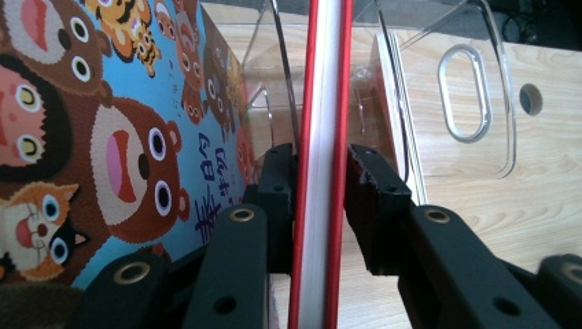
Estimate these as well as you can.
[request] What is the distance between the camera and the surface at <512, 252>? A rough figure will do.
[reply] I'd estimate 405 mm.
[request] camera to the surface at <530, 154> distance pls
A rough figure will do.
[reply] The camera is 433 mm from the surface at <530, 154>.
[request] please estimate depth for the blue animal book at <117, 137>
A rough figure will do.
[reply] I'd estimate 81 mm.
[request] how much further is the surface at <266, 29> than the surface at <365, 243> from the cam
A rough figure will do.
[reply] Close to 124 mm.
